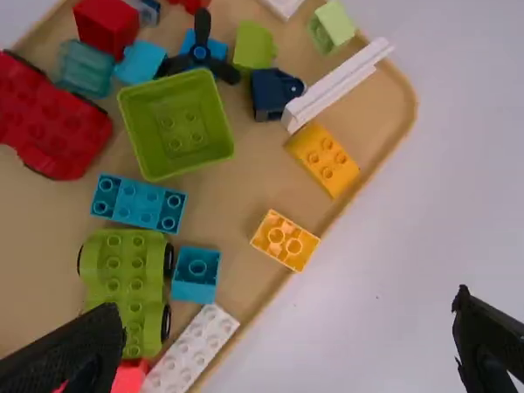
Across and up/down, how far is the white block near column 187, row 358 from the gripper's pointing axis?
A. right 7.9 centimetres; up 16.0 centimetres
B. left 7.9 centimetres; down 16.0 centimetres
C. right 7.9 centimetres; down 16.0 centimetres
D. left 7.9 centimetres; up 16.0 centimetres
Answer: B.
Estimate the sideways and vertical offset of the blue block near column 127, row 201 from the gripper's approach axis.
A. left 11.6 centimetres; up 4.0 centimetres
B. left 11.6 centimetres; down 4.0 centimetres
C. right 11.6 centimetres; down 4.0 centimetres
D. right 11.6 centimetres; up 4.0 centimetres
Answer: B.
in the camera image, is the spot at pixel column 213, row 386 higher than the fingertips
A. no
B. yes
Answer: A.
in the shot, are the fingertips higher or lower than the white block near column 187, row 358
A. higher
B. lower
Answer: A.
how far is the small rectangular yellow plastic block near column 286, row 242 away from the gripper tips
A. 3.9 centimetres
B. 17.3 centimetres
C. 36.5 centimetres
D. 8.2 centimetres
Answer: B.
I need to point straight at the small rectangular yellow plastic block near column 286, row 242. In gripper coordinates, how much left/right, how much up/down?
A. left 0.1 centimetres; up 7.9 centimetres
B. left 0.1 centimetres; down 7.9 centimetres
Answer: B.
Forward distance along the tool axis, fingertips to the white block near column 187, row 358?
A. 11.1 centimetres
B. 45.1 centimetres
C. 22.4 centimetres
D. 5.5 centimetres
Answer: A.
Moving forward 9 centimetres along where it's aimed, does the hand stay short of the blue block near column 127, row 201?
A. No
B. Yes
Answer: B.
